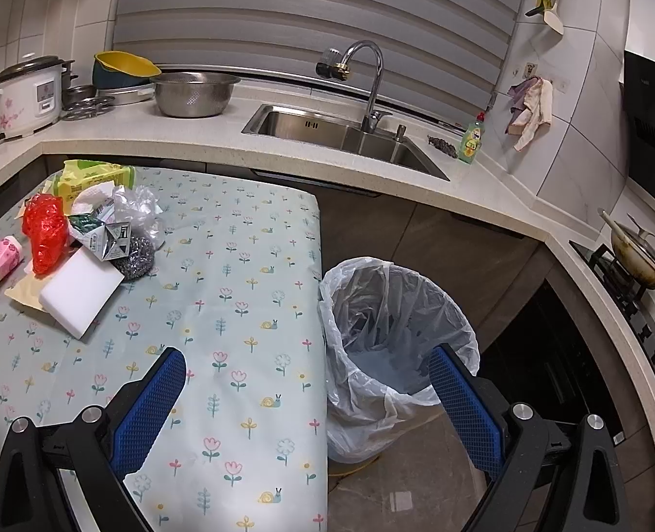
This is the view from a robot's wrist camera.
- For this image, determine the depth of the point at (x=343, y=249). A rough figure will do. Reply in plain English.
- Close to 80 cm.
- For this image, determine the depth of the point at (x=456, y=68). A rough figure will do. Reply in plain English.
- Close to 99 cm.
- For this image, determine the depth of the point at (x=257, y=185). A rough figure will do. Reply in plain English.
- Close to 61 cm.
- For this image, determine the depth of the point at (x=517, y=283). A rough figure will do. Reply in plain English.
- Close to 92 cm.
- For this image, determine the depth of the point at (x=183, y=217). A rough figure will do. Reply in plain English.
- Close to 47 cm.
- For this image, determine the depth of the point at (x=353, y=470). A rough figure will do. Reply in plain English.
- Close to 50 cm.
